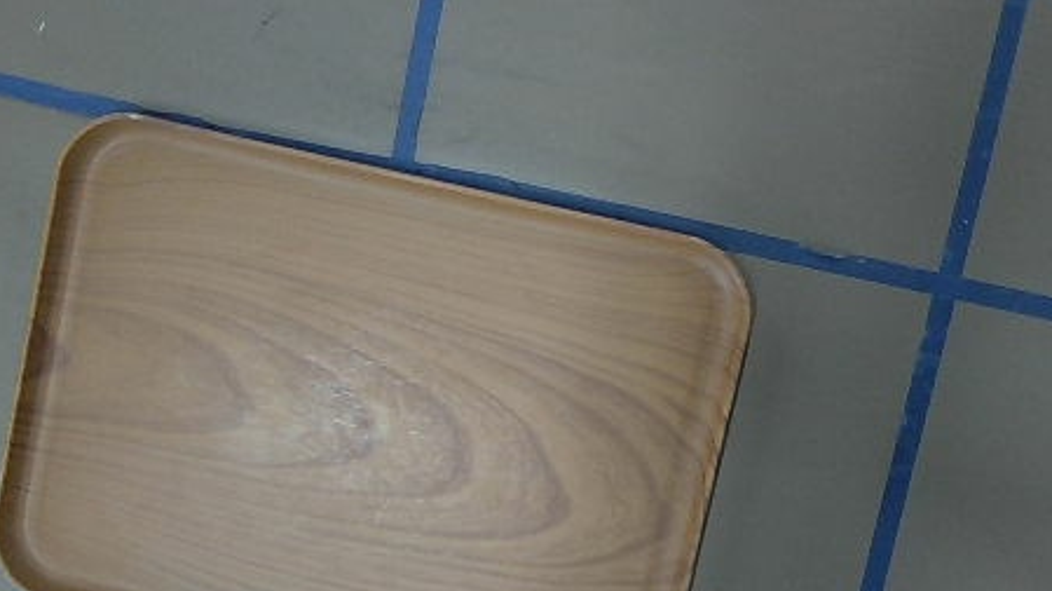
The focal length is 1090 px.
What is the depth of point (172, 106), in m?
0.486
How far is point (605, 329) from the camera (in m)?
0.481
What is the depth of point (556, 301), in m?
0.482
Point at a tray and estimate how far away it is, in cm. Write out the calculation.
Pixel: (357, 418)
Opposite edges: (29, 342), (707, 499)
Apparent size = sqrt((707 - 29)^2 + (499 - 342)^2) = 696 px
Real size: about 31.3 cm
Depth = focal length * real size / apparent size = 1090 * 31.3 / 696 = 49.0 cm
